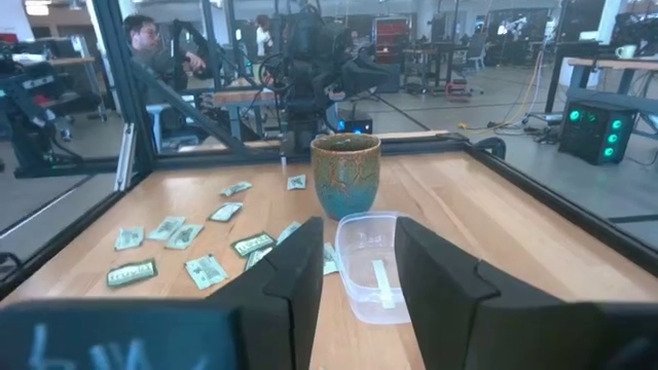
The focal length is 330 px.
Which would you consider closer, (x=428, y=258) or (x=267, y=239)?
(x=428, y=258)

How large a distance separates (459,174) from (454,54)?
12.862 feet

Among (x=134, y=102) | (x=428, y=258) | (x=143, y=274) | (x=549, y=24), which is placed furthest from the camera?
(x=549, y=24)

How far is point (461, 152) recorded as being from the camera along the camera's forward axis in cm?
78.1

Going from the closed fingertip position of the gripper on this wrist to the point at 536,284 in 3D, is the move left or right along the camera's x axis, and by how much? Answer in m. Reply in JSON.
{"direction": "right", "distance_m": 0.210}

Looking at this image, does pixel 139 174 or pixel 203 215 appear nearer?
pixel 203 215

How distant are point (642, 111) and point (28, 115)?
4080mm

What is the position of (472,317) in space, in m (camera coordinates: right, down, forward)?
(0.027, 0.025, 0.062)

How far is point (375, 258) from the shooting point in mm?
393

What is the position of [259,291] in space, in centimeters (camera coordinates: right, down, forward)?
(-1.3, 2.0, 6.1)

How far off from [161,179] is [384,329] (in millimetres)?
579

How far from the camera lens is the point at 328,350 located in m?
0.283

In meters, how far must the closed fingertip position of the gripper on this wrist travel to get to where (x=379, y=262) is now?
0.288

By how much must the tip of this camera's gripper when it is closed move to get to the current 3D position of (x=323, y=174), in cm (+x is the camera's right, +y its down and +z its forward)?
(-1.9, -3.3, 34.2)

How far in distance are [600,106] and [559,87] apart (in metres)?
0.784

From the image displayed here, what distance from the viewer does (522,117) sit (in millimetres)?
3826

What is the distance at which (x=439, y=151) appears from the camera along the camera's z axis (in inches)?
30.75

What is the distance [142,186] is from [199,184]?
11.8 cm

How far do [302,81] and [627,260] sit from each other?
548 millimetres

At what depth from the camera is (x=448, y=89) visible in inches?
162.49

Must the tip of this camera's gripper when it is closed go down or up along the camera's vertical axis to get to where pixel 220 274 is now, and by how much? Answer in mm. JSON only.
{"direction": "down", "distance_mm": 86}

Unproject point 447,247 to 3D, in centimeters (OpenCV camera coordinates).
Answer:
(3.0, 1.6, 8.4)

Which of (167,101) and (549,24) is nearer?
(167,101)

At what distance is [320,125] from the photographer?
0.736 metres

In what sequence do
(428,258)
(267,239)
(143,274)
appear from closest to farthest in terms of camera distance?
(428,258) → (143,274) → (267,239)

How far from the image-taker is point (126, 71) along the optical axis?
25.49 inches

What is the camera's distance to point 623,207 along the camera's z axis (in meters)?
2.263
